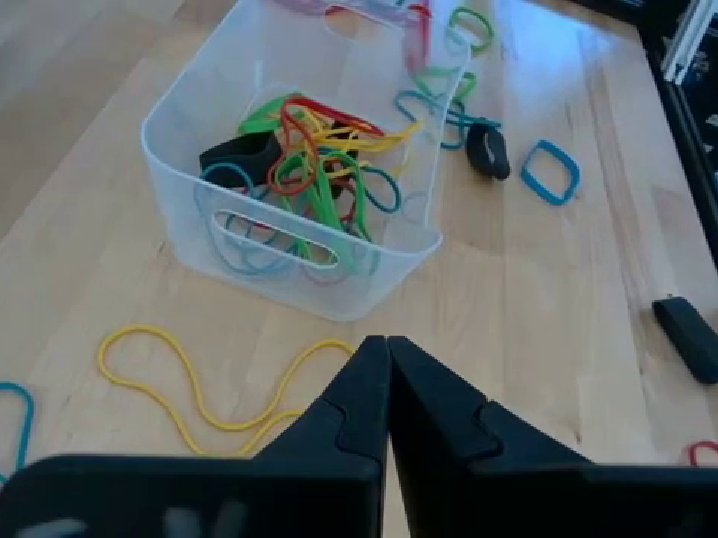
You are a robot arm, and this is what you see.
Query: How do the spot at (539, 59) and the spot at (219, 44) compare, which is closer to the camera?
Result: the spot at (219, 44)
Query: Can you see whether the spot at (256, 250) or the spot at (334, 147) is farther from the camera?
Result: the spot at (334, 147)
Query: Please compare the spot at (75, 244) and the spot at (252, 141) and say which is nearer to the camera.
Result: the spot at (75, 244)
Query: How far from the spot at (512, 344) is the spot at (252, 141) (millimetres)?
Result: 199 millimetres
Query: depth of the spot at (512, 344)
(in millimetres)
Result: 296 millimetres
